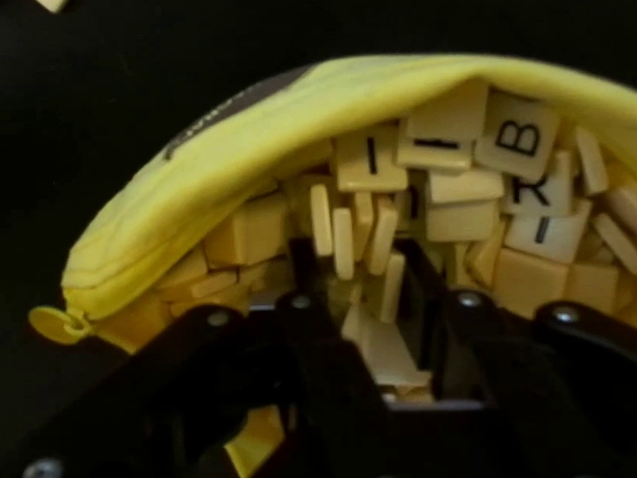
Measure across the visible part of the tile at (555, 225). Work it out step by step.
Real size ≈ 1.7 cm
Opposite edges: (519, 215), (584, 234)
Size in the image = sqrt((584 - 519)^2 + (234 - 215)^2) = 68 px
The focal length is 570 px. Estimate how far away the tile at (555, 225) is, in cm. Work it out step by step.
Depth = focal length * real size / size in the image = 570 * 1.7 / 68 = 14.2 cm
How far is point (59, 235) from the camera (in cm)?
20.0
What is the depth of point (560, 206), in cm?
14.8
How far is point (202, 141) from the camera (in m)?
0.135
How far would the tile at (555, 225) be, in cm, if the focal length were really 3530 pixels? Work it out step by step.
Depth = focal length * real size / size in the image = 3530 * 1.7 / 68 = 88.2 cm
